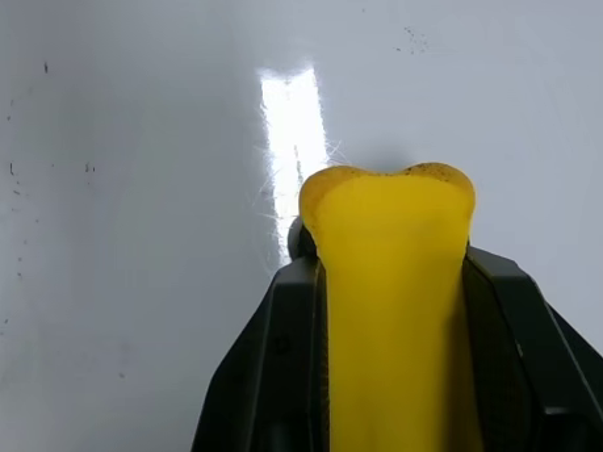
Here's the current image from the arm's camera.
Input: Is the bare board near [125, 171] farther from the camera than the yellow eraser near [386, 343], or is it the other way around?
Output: It would be the bare board.
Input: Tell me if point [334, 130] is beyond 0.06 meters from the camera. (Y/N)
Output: Y.
